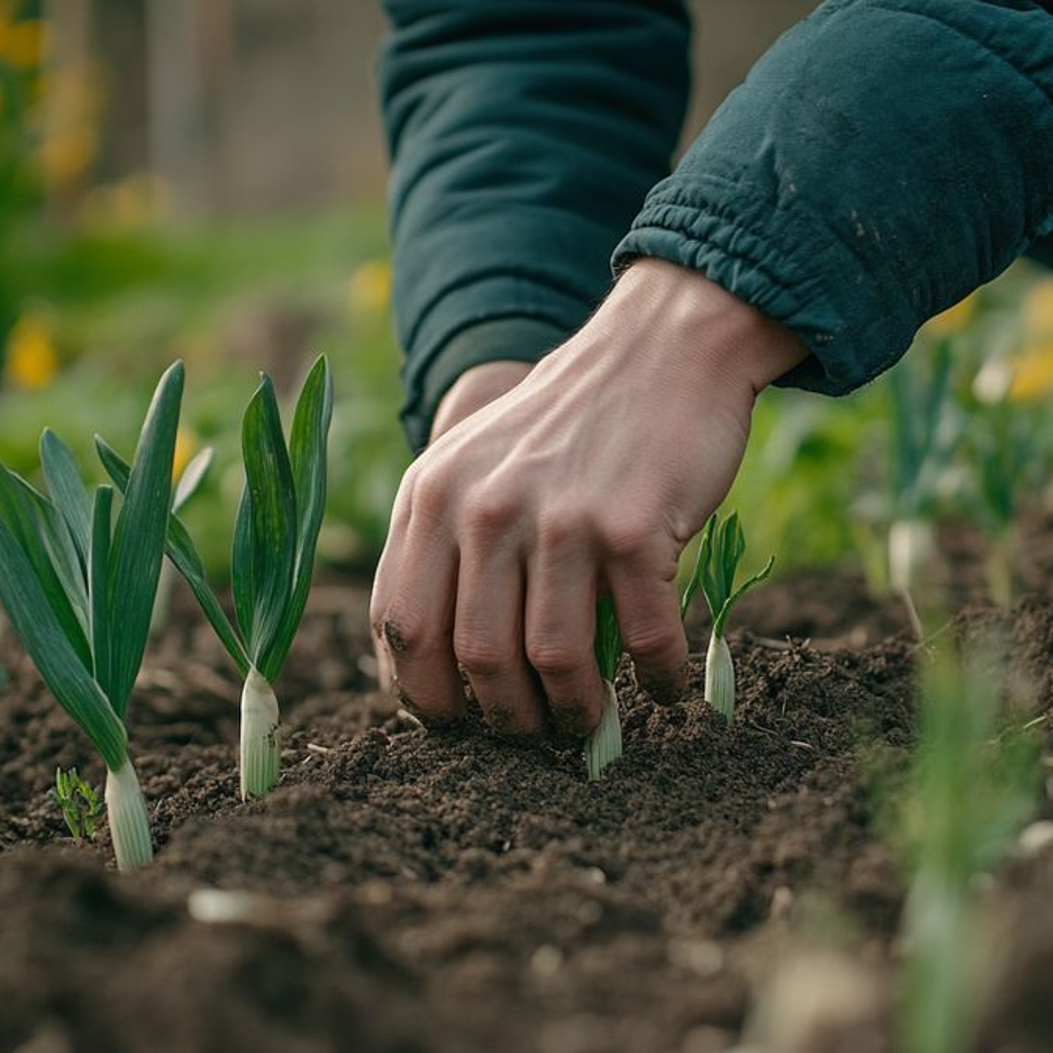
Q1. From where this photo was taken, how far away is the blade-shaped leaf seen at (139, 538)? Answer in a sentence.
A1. The scene depth at the blade-shaped leaf seen at (139, 538) is 66.8 cm.

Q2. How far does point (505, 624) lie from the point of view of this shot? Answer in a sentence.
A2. Point (505, 624) lies at roughly 67.5 cm from the camera.

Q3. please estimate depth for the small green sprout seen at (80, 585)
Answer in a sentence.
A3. The camera sees the small green sprout seen at (80, 585) at a depth of 67.8 cm.

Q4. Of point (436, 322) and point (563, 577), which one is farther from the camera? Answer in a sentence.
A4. Between point (563, 577) and point (436, 322), the one lying at greater depth is point (436, 322).

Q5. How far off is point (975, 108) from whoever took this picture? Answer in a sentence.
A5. The distance from the camera to point (975, 108) comes out to 67.9 cm.

